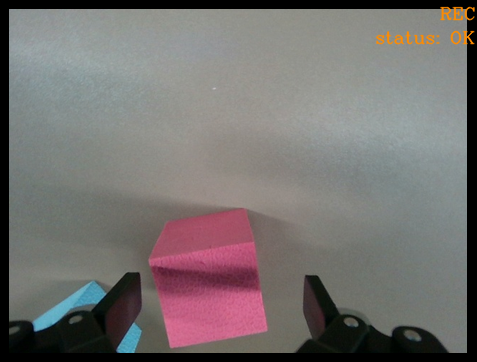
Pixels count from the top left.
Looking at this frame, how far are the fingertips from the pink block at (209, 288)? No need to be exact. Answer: 1 cm.
